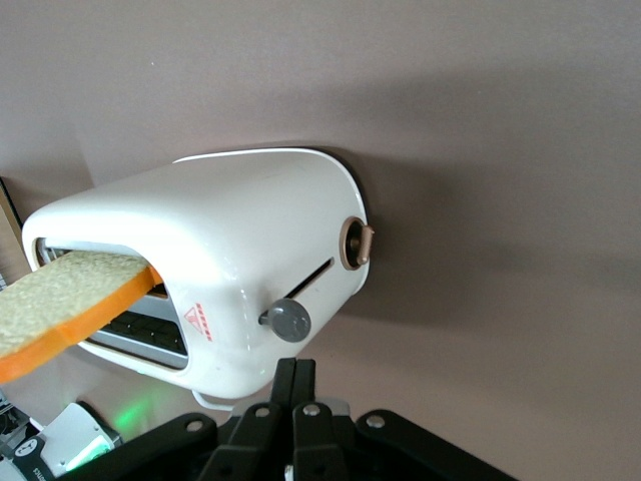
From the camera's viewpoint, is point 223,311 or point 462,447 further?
point 462,447

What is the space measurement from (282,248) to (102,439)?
895 millimetres

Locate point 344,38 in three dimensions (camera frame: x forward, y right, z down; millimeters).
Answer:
(273, 14, -144)

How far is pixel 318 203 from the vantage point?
0.26 meters

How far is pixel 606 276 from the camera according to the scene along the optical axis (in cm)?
24.9

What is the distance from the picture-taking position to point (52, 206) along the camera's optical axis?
0.854ft

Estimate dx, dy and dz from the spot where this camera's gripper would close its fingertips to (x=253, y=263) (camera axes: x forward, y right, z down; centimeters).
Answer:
(4.9, -2.8, -4.2)

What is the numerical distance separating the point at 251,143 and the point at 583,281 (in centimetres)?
28.2

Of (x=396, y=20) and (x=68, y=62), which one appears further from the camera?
(x=68, y=62)

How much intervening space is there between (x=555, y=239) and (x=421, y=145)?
11.0cm

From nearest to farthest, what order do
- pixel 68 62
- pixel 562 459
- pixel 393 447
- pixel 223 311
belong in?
pixel 393 447 → pixel 223 311 → pixel 562 459 → pixel 68 62

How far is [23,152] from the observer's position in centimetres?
56.3

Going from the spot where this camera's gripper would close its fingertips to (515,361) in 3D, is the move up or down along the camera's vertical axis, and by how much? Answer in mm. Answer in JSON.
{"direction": "down", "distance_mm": 42}

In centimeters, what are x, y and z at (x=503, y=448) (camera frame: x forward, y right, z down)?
(34.3, 16.0, 18.6)

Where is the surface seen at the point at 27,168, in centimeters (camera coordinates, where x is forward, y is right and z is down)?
(57.5, -44.8, -10.9)

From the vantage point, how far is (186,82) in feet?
1.18

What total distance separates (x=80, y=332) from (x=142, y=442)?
5.71 inches

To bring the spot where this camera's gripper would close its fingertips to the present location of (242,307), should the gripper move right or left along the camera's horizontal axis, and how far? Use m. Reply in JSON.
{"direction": "left", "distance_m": 0.032}

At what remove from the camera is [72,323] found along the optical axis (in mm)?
207

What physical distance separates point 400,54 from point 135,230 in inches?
7.94

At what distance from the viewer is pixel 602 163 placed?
22.7cm

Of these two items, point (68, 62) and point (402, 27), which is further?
point (68, 62)

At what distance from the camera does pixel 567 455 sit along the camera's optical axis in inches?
12.35

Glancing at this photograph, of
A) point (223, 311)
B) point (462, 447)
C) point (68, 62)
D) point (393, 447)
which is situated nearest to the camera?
point (393, 447)

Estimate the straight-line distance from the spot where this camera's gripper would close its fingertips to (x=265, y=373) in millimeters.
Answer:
75

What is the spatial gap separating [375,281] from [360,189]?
0.272 feet

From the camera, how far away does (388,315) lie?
34.9 centimetres
